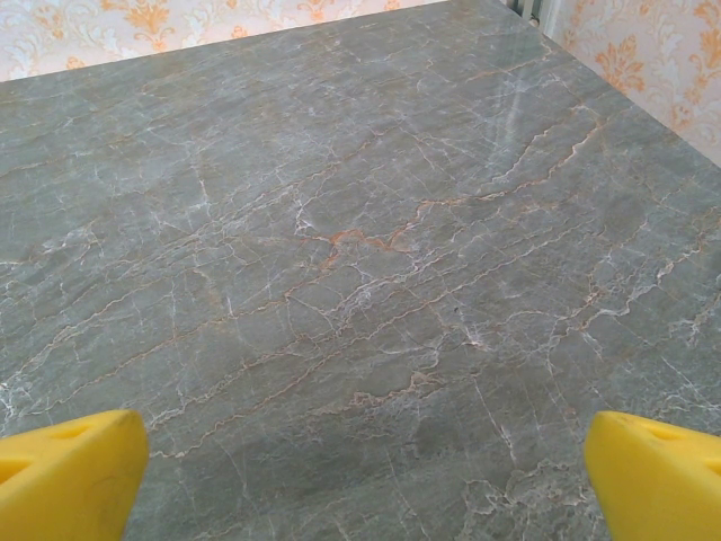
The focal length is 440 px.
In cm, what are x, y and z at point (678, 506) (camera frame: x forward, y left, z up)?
(6.8, -4.9, -3.7)

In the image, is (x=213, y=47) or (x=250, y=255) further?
(x=213, y=47)

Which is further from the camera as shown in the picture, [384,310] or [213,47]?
[213,47]

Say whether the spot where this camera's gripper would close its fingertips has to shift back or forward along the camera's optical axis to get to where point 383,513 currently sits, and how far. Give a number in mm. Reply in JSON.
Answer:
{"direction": "forward", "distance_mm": 46}

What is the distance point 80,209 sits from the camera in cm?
24.5

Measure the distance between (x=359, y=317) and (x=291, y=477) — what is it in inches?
2.65

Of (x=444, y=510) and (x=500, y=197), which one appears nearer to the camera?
(x=444, y=510)

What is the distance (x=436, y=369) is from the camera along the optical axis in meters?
0.170

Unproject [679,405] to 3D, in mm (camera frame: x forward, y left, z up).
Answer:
(155, -112, -49)

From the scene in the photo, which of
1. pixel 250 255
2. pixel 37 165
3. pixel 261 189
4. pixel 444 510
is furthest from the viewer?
pixel 37 165

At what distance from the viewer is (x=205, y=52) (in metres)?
0.366

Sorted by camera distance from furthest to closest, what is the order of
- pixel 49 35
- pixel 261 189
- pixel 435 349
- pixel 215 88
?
pixel 49 35 → pixel 215 88 → pixel 261 189 → pixel 435 349

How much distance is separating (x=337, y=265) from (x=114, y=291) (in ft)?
0.346

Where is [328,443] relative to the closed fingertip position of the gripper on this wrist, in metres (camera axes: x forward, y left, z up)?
(0.061, 0.013, -0.027)

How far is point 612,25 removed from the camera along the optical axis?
358 millimetres

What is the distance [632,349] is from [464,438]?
0.077m

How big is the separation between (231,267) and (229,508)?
105 millimetres

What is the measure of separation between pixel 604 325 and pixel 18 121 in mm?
391

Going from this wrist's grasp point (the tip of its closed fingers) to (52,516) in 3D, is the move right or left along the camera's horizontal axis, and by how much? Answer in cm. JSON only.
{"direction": "left", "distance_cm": 4.9}

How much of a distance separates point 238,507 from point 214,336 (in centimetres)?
6.9

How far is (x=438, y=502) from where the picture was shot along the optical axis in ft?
0.461

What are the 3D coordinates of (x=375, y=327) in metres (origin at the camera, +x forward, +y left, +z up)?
(0.184, -0.004, -0.025)

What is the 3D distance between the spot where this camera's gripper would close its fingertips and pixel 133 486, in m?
0.050

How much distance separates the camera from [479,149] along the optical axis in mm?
257

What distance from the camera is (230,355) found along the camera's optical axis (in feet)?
0.590

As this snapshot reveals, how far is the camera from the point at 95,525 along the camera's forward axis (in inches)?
3.09

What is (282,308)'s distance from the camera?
19.3cm
